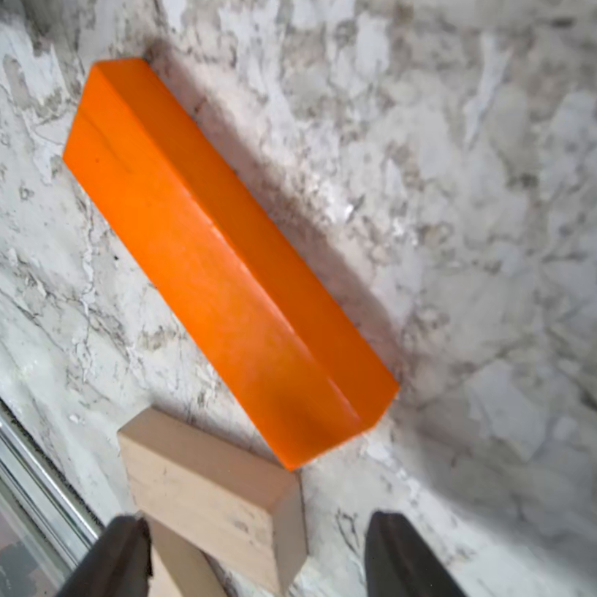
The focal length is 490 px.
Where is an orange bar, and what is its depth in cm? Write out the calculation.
Position in the image: (267, 324)
Edge pixels: (89, 77), (350, 438)
Size in pixels = sqrt((350 - 89)**2 + (438 - 77)**2) = 445 px
Real size ~ 8.6 cm
Depth = focal length * real size / size in pixels = 490 * 8.6 / 445 = 9.5 cm
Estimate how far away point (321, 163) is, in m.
0.094
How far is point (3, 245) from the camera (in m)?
0.191
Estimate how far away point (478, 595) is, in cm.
10.5
